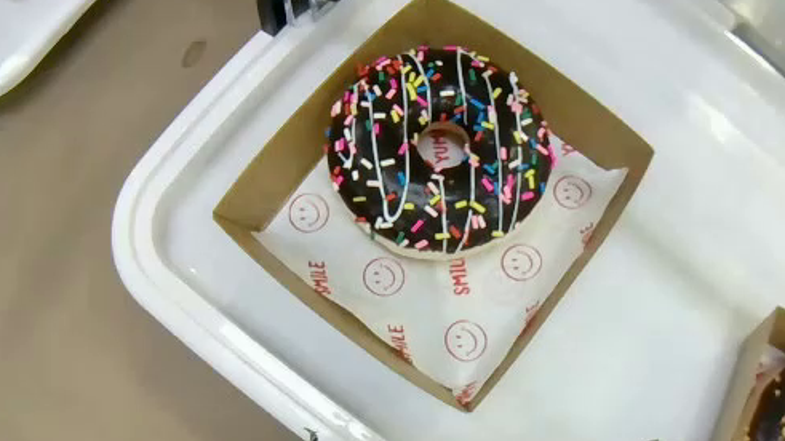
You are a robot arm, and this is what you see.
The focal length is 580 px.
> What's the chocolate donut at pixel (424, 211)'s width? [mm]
88 millimeters
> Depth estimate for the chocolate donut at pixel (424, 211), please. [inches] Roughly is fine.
9 inches
